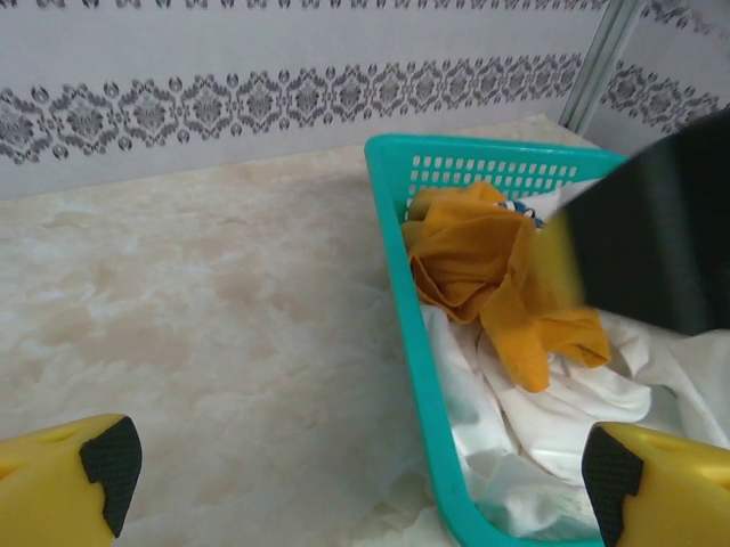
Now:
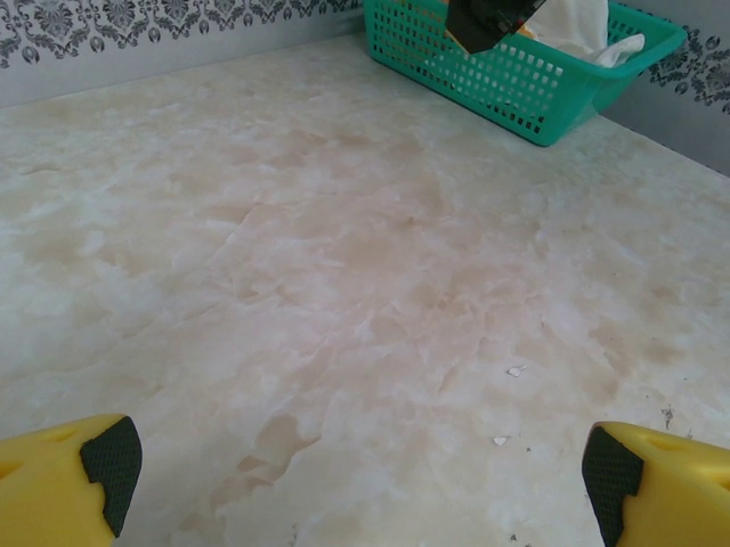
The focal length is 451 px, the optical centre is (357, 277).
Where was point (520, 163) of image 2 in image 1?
hidden
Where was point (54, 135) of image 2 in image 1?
[241, 193]
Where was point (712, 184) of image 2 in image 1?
out of view
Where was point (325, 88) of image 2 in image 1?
hidden
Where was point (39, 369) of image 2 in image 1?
[223, 389]
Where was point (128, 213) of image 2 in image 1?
[295, 268]
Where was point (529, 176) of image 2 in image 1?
hidden
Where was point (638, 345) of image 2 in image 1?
out of view
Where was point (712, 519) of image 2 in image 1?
on the gripper
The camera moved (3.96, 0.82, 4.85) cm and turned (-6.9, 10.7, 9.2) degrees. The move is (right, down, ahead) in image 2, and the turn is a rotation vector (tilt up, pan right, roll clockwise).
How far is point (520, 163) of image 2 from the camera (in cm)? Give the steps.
Match in image 1: hidden, so can't triangulate
Estimated depth ≈ 47.7 cm
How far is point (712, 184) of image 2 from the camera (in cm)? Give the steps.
Match in image 1: out of view, so can't triangulate
Estimated depth ≈ 50.4 cm
